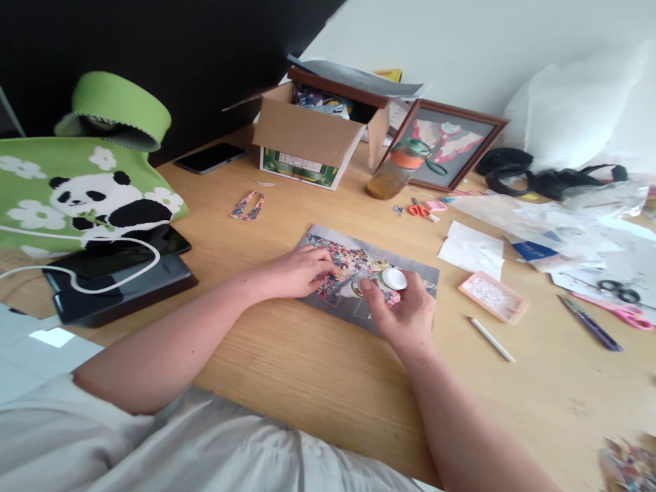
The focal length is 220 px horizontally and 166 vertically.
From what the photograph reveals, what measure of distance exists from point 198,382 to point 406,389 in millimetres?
247

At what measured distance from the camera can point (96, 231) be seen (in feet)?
0.85

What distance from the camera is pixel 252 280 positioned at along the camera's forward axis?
0.781ft

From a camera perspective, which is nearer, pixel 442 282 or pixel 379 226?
pixel 442 282

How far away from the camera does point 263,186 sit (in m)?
0.47

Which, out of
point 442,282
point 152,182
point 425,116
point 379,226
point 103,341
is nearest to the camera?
point 103,341

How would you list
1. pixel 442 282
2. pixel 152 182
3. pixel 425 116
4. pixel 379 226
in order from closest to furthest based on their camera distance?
pixel 152 182, pixel 442 282, pixel 379 226, pixel 425 116

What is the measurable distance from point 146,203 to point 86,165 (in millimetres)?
90

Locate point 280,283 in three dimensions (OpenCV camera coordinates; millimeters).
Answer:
(-58, 59, 253)

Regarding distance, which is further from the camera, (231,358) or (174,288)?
(174,288)

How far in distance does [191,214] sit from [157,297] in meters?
0.20

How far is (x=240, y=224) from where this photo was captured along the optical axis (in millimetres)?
384

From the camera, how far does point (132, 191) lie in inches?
10.85

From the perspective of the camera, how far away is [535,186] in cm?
77.7

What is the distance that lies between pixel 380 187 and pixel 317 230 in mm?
226

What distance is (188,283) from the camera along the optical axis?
0.940 ft

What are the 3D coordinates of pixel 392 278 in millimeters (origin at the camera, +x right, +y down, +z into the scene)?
(71, 49, 261)

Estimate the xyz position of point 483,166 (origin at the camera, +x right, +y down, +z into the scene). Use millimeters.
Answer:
(499, -345, 789)

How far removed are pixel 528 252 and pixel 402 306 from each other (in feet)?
1.48

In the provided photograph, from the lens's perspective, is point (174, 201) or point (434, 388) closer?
point (434, 388)

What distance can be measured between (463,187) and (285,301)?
2.235 feet

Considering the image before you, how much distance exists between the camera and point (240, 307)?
0.752 ft

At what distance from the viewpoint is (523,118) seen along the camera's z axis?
78.6 cm
